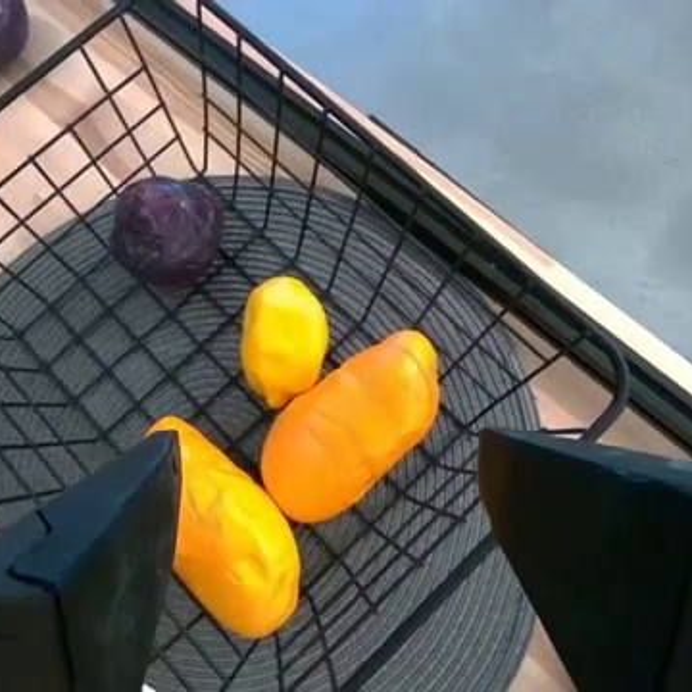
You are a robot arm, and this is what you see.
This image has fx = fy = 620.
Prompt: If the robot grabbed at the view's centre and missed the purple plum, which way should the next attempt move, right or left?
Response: Left

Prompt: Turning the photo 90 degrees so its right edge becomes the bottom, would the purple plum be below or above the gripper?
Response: Above

